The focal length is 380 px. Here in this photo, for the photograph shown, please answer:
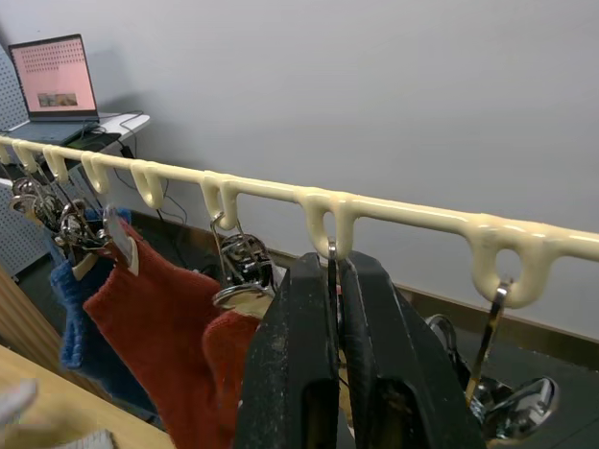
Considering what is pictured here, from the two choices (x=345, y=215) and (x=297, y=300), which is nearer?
(x=297, y=300)

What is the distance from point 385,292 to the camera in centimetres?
7.7

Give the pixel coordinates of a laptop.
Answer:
(55, 78)

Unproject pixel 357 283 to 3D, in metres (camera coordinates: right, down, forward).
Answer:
(0.012, 0.013, 0.080)

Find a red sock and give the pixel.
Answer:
(162, 311)

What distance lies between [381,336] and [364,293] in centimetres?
1.2

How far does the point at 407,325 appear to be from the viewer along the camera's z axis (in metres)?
0.070

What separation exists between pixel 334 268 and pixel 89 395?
42.7 cm

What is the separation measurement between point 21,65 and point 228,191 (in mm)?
1294

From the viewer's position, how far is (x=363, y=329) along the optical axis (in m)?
0.069

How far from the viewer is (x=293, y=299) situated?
7.5 centimetres

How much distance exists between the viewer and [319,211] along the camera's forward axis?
0.114 metres

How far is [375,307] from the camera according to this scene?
0.073 metres

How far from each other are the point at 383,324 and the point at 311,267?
24 mm

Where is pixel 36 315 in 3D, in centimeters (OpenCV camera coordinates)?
(-43.5, 15.0, 61.1)

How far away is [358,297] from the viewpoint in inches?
3.01

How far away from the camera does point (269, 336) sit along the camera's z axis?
69 mm

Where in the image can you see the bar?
(393, 210)
